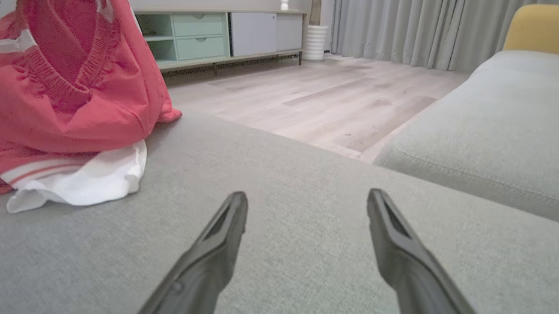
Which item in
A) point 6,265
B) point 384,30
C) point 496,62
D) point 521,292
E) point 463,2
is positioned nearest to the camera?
point 521,292

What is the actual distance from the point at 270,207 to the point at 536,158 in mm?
427

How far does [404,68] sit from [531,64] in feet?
6.47

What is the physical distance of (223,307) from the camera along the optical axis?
0.556 feet

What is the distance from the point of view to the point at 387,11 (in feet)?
11.30

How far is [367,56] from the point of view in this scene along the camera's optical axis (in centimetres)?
376.1

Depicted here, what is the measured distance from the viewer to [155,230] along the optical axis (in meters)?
0.23

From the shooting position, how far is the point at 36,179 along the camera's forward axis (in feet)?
0.95

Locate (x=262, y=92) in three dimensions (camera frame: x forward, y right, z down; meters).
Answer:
(2.160, -0.116, -0.462)

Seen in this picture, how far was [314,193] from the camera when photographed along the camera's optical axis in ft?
0.92

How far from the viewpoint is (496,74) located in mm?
999

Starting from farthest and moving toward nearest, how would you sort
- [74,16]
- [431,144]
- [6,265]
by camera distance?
[431,144] → [74,16] → [6,265]

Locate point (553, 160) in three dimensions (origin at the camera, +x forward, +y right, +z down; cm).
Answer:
(40.4, 41.2, 0.3)

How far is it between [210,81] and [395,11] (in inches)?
94.26

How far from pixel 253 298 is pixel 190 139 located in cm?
27.2

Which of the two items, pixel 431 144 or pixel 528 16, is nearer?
pixel 431 144

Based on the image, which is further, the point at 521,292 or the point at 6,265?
the point at 6,265

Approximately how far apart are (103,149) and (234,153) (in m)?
0.14

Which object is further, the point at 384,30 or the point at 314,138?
the point at 384,30

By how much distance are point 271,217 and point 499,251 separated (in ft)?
0.59

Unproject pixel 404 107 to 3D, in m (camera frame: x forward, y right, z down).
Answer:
(1.887, 0.811, -0.322)

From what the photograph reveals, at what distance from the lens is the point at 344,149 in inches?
50.36

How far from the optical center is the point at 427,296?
0.202 ft
